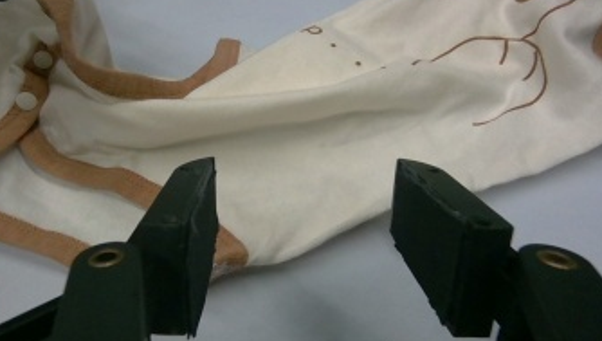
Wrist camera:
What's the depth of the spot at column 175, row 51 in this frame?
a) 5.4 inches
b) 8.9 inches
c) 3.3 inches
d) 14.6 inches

b

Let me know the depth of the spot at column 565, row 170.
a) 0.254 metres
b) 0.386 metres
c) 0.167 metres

c

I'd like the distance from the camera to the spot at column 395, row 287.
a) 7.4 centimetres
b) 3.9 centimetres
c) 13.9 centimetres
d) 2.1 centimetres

c

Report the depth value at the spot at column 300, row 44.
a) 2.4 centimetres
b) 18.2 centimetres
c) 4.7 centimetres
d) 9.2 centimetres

b

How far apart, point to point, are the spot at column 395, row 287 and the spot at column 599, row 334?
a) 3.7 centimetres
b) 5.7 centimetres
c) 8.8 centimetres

c

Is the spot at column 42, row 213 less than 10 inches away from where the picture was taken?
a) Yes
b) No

a

